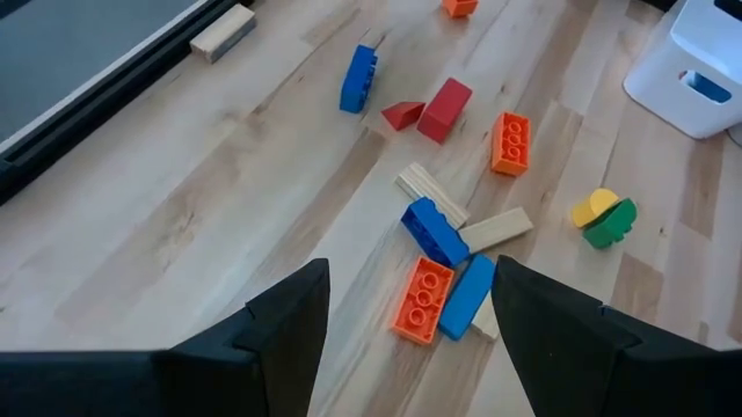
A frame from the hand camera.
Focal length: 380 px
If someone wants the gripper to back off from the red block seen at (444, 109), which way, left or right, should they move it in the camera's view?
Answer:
Left.
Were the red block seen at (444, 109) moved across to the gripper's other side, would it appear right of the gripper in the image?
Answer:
No.
